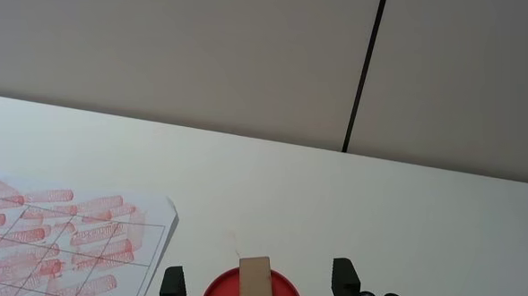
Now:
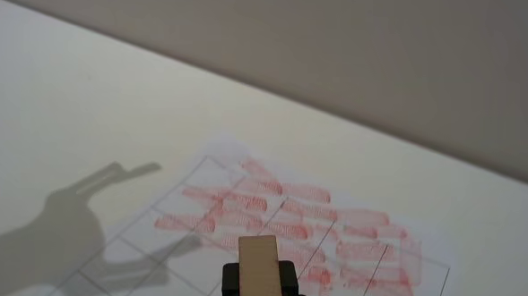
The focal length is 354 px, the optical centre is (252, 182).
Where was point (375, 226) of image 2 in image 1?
[110, 209]
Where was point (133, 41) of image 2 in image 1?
out of view
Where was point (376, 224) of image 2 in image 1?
[111, 207]
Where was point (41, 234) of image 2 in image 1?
out of view
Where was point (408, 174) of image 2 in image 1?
[151, 155]
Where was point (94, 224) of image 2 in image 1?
out of view
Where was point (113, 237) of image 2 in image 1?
out of view
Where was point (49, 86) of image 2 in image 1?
out of view
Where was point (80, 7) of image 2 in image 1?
out of view
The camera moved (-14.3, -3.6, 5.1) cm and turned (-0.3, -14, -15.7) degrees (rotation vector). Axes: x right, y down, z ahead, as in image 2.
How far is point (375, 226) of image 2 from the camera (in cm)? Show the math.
In image 1: (110, 209)
Lens distortion: small
Without the rotation = (110, 209) rotated by (0.3, 14, 15.7) degrees = (201, 180)
Shift in x = 201 - 375 = -174 px
Pixels from centre = 201 - 252 = -51 px
Depth = (focal length × move right - pixels from centre × move ahead) / shift = (354 × (-14.3) - (-51) × 5.1) / (-174) = (-5062.2 - (-260.1)) / (-174) = -4802.1 / (-174) = 27.6 cm
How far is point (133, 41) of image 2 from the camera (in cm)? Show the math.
In image 1: out of view, so can't triangulate
Estimated depth ≈ 47.4 cm
